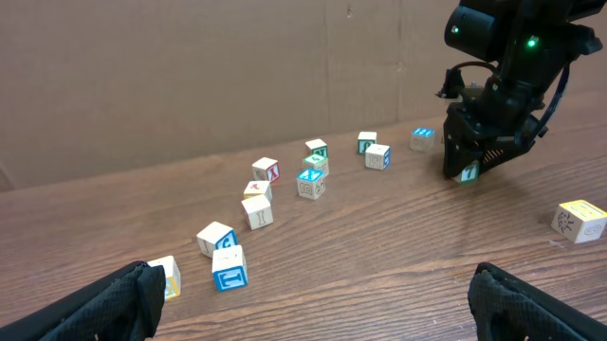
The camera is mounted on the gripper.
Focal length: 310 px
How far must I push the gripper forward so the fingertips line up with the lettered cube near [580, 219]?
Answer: 0.18 m
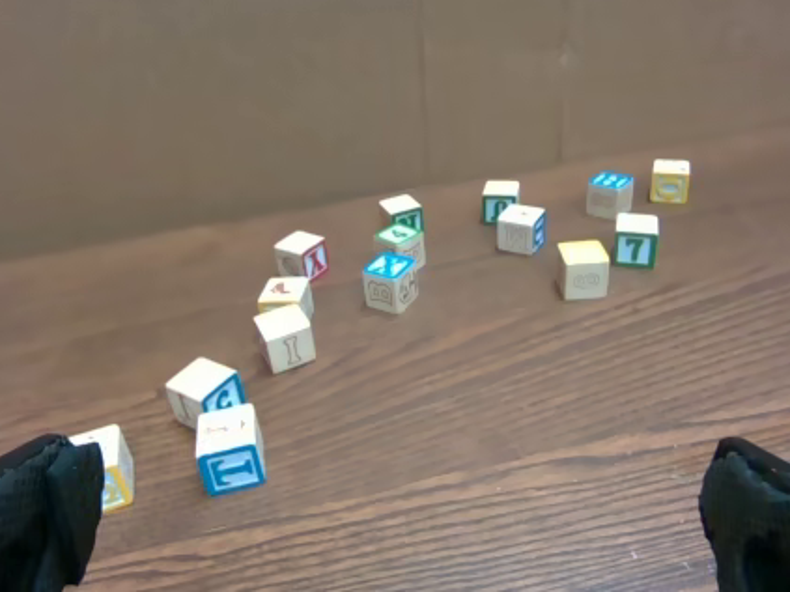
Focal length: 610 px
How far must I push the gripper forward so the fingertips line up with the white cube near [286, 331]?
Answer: 0.25 m
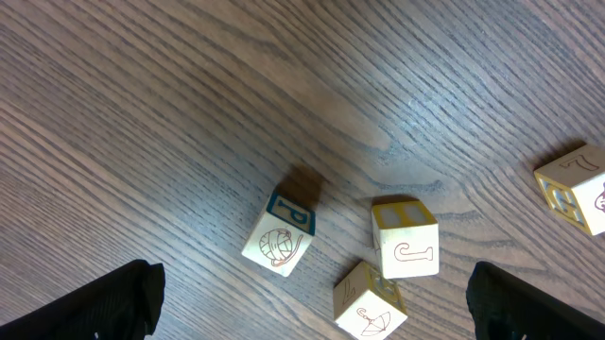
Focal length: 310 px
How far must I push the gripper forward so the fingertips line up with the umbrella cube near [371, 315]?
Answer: 0.05 m
